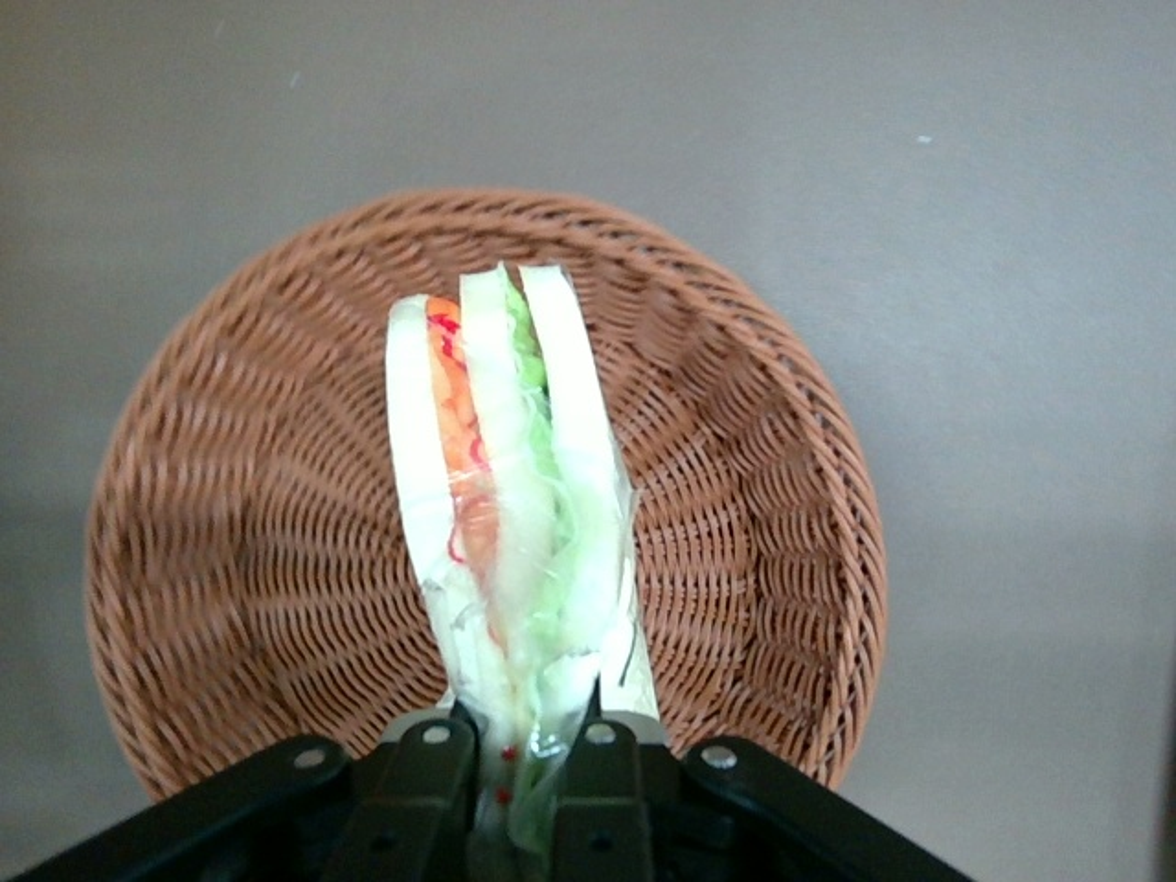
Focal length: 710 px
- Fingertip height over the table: 14.8cm
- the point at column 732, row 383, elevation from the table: 4.0cm
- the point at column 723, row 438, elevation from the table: 1.6cm
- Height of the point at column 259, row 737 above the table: 2.4cm
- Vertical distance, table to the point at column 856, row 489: 6.0cm
